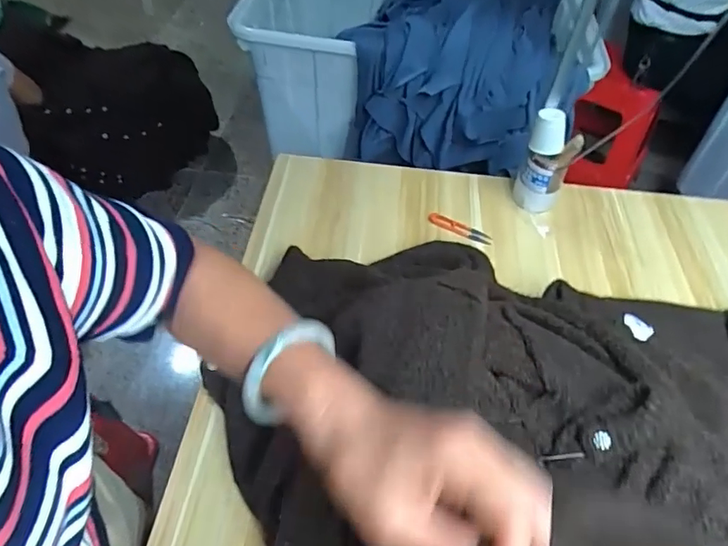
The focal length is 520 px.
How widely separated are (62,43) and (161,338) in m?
1.211

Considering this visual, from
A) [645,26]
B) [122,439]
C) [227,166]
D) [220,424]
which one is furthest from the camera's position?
[227,166]

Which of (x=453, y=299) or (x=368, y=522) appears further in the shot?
(x=453, y=299)

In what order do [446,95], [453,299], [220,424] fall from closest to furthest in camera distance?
[453,299], [220,424], [446,95]

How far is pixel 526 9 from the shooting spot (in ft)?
5.522

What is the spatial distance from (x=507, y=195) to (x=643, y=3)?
44.21 inches

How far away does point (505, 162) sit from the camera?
1310 millimetres

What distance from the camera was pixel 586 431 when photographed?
1.631 feet

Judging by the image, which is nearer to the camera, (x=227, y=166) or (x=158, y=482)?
(x=158, y=482)

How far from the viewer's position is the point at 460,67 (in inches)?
49.27

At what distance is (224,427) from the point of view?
68.4cm

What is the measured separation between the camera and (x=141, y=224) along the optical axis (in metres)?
0.343

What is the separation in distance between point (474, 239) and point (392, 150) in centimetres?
51.5

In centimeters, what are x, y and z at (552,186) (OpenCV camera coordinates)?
(34.4, -15.8, 94.8)

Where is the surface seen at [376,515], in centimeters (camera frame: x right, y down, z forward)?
(0.6, 12.4, 26.6)

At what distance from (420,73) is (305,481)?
0.992m

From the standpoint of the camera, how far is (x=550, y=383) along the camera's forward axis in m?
0.537

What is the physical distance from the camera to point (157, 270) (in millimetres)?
347

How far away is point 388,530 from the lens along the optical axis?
26.3 centimetres

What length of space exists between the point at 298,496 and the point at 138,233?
0.998ft

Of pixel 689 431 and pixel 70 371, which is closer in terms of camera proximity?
pixel 70 371

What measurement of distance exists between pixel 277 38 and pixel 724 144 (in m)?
1.436

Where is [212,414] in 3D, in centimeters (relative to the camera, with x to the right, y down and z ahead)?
(-20.3, 18.9, 69.5)
